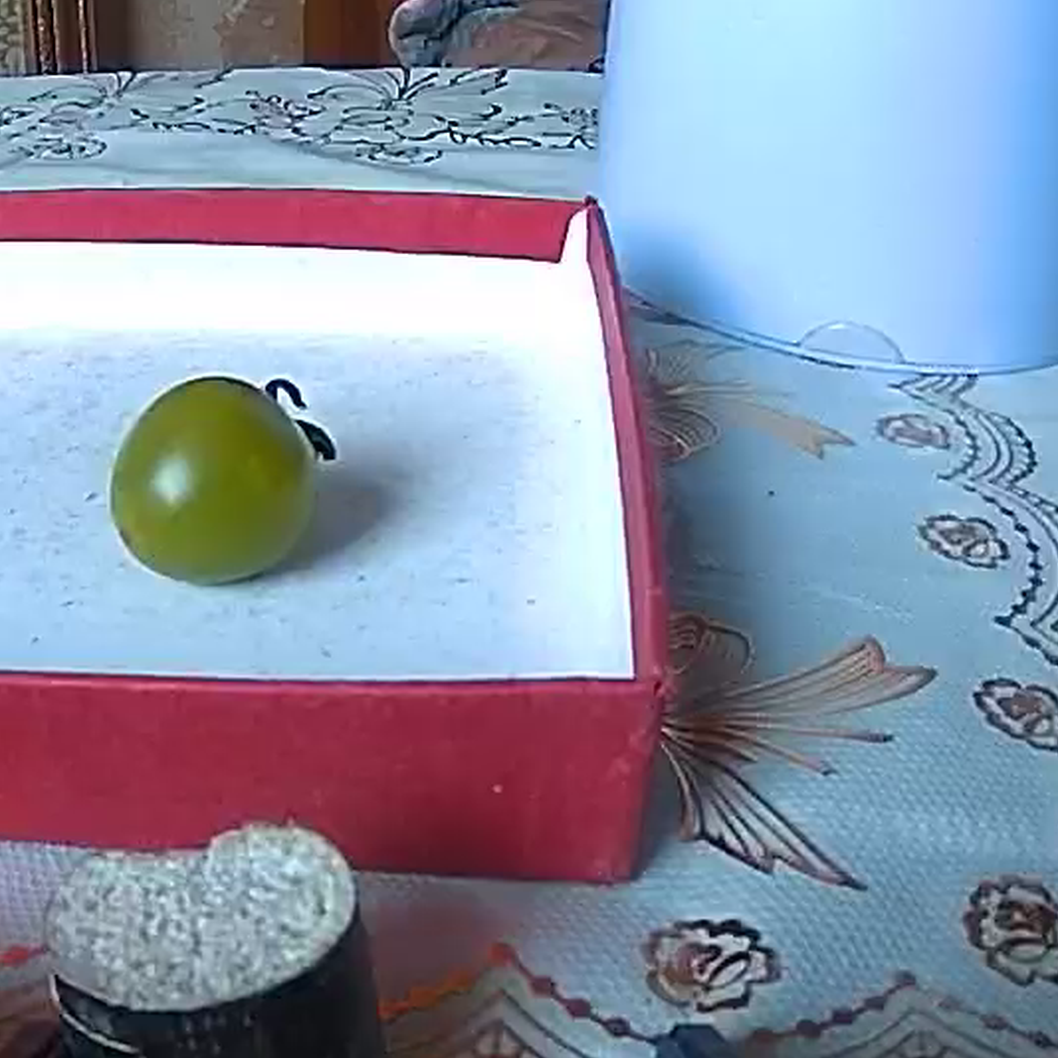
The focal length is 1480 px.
Could you tell me whether the round green tomato at (214, 478) would fit into a gap 50mm wide? Answer yes or no. yes
need distance the light blue electric kettle at (886, 84) to the round green tomato at (214, 478)
Measure in millimetres. Just the number. 201
